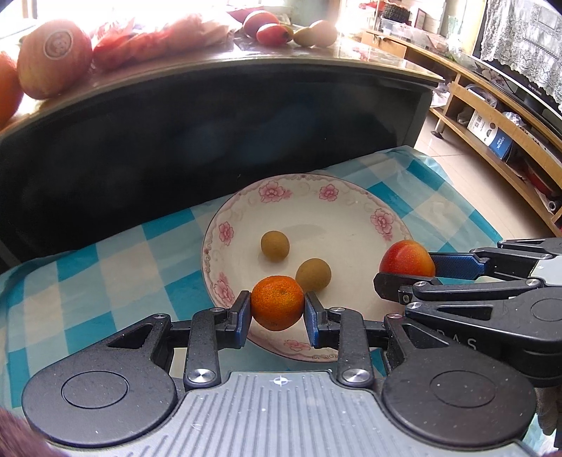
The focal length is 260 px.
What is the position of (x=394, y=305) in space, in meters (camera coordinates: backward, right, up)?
(-0.192, 0.091, -0.055)

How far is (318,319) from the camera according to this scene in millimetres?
108

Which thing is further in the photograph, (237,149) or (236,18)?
(236,18)

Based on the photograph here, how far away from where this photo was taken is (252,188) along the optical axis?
0.250 meters

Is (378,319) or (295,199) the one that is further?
(295,199)

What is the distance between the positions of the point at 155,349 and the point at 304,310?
90 millimetres

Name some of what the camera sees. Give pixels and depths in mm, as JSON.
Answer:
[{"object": "red-yellow peach", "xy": [407, 260], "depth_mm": 162}, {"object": "small orange", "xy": [278, 308], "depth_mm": 136}]

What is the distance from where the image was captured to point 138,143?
201 millimetres

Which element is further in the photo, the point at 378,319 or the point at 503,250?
the point at 378,319

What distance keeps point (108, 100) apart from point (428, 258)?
27.5 centimetres

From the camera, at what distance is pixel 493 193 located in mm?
834

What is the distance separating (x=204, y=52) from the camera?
200 millimetres

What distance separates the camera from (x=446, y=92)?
96.4 centimetres

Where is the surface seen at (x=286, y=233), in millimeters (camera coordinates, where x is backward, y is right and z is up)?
(-248, 6, 3)

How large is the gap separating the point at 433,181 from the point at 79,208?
0.433 metres

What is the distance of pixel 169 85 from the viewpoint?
6.95 inches

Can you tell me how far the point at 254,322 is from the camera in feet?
0.599

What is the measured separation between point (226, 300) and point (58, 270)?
19.9 cm
